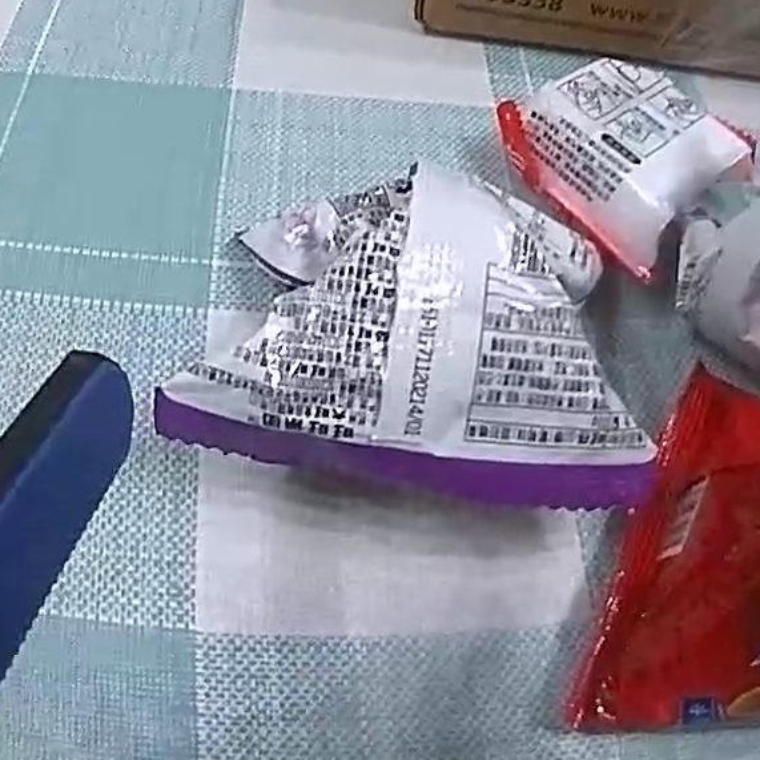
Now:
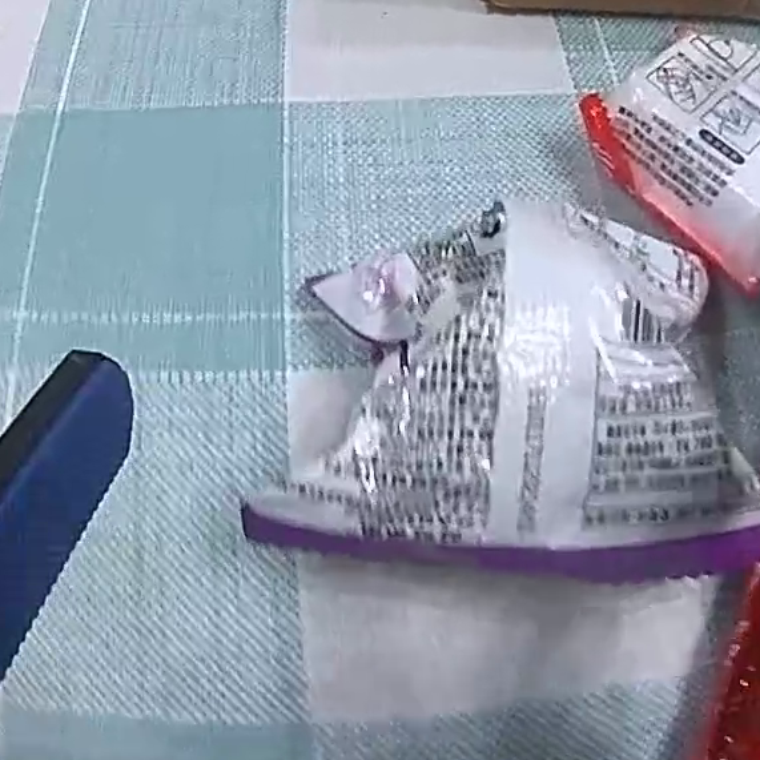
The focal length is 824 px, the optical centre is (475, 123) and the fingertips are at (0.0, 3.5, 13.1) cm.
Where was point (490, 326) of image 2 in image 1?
[393, 241]
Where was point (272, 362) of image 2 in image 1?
[196, 301]
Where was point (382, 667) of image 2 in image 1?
[272, 582]
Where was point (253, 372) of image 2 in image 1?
[178, 307]
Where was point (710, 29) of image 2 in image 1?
[624, 61]
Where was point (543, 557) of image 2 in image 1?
[428, 464]
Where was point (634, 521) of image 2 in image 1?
[514, 438]
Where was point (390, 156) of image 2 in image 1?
[323, 141]
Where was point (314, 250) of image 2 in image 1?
[245, 211]
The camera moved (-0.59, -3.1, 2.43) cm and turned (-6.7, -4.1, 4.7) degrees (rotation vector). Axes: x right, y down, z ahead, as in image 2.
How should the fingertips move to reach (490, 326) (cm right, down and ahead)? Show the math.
Same point in image 1: (393, 241)
Lens distortion: small
Corrected for the turn = (393, 241) rotated by (6.7, 4.1, -4.7) degrees = (459, 147)
Shift in y = 147 - 326 = -179 px
Pixels from centre = 147 - 123 = 24 px
Depth = (focal length × move down - pixels from centre × move ahead) / shift = (824 × (-3.1) - 24 × 2.43) / (-179) = (-2554.4 - 58.32) / (-179) = -2612.72 / (-179) = 14.6 cm
Right of the camera = (x - centre x) × depth / focal length = (490 - 475) × 14.6 / 824 = 0.3 cm
Down from the camera = (y - centre y) × depth / focal length = (326 - 123) × 14.6 / 824 = 3.6 cm
Offset = (right, down, depth) - fingertips = (0.3, 3.6, 14.6) - (0.0, 3.5, 13.1) = (0.3, 0.1, 1.5) cm
If I closed now, would that point be between the fingertips? maybe
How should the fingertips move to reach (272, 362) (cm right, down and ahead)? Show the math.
Same point in image 1: (196, 301)
Lens distortion: large, but it mostly cancels out here
Corrected for the turn = (196, 301) rotated by (6.7, 4.1, -4.7) degrees = (276, 219)
Shift in y = 219 - 362 = -143 px
Pixels from centre = 219 - 123 = 96 px
Depth = (focal length × move down - pixels from centre × move ahead) / shift = (824 × (-3.1) - 96 × 2.43) / (-143) = (-2554.4 - 233.28) / (-143) = -2787.68 / (-143) = 19.5 cm
Right of the camera ≈ -5.1 cm
Down from the camera ≈ 6.0 cm
Offset = (right, down, depth) - fingertips = (-5.1, 6.0, 19.5) - (0.0, 3.5, 13.1) = (-5.1, 2.5, 6.4) cm
If I closed now, would that point be between the fingertips? no
